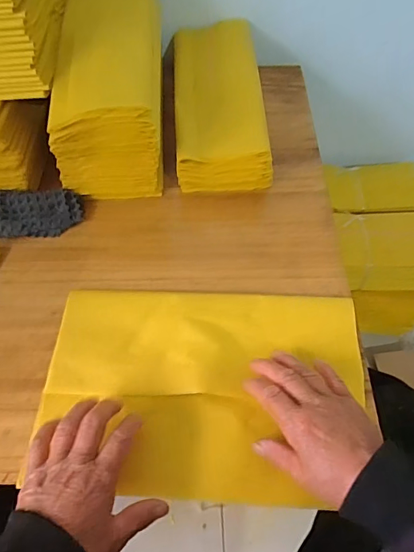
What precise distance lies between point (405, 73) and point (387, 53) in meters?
0.07

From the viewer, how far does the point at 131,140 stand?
18.72 inches

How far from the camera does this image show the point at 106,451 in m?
0.34

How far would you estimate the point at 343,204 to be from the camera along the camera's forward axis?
2.766ft

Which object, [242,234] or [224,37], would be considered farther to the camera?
[224,37]

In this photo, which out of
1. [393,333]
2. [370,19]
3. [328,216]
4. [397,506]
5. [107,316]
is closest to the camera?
[397,506]

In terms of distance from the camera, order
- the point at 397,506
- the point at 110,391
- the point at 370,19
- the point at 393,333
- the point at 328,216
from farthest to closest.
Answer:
the point at 370,19 > the point at 393,333 > the point at 328,216 > the point at 110,391 > the point at 397,506

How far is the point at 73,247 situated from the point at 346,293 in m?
0.34

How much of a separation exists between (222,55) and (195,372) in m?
0.48

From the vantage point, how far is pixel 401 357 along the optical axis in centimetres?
88.8

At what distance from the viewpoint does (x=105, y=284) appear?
1.620ft

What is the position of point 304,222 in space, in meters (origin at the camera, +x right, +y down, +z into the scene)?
(0.123, -0.067, 0.521)

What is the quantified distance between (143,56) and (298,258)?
0.30 metres

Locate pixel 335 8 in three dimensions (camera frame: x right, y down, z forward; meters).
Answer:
(0.336, -0.698, 1.081)

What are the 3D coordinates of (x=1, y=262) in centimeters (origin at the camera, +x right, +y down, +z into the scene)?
(-25.3, -1.7, 51.0)

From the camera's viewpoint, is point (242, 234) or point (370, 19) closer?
point (242, 234)

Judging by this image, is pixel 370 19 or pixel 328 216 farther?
pixel 370 19

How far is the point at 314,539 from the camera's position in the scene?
16.03 inches

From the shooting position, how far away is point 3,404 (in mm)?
416

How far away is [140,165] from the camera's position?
518mm

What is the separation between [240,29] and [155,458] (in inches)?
24.79

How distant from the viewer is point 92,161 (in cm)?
50.8

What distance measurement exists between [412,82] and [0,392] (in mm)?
1166
